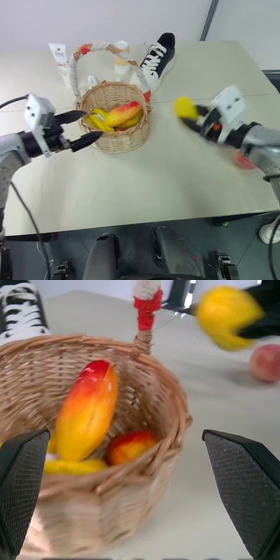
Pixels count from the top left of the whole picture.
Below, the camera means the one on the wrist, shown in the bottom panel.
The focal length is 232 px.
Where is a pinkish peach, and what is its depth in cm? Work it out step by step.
Position in the image: (268, 362)
Endpoints: (270, 343), (270, 382)
Span in the image = 382 - 343 = 39 px
Physical span ≈ 6.5 cm
Distance = focal length * physical span / span in the image = 232 * 6.5 / 39 = 38.7 cm
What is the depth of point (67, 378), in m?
0.286
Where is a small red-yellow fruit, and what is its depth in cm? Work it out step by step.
Position in the image: (131, 445)
Endpoints: (106, 454), (156, 439)
Span in the image = sqrt((156 - 106)^2 + (454 - 439)^2) = 52 px
Physical span ≈ 4.8 cm
Distance = focal length * physical span / span in the image = 232 * 4.8 / 52 = 21.4 cm
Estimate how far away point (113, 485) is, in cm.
12.7
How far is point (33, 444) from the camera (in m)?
0.086
